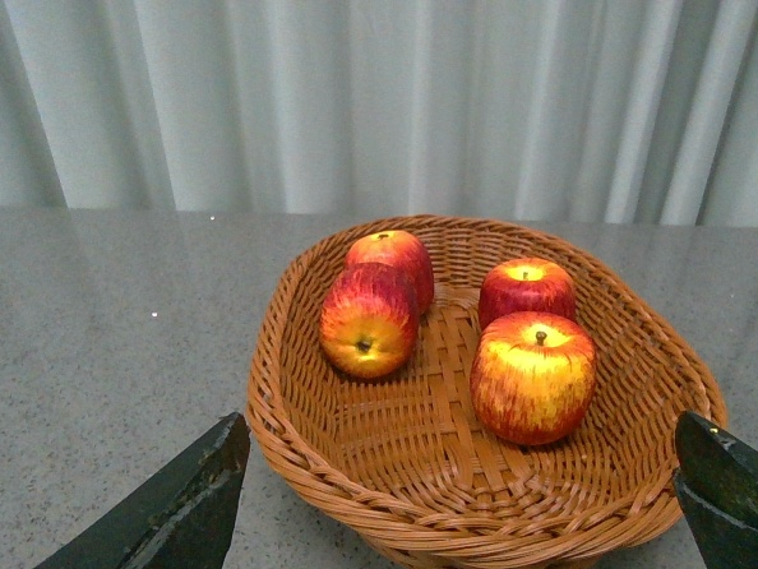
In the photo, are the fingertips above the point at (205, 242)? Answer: no
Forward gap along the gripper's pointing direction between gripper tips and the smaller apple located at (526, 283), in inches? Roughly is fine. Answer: 9 in
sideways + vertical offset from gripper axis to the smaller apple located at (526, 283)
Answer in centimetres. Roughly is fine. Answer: 7 cm right / 8 cm down
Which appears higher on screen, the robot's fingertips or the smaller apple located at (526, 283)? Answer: the smaller apple located at (526, 283)
